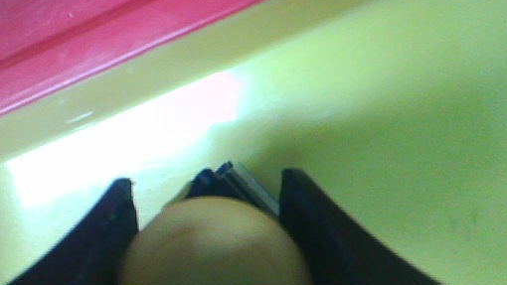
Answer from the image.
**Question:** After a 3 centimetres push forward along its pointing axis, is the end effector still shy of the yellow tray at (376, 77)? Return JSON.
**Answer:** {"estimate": true}

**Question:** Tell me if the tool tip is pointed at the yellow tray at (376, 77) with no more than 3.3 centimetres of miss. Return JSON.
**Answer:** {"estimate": false}

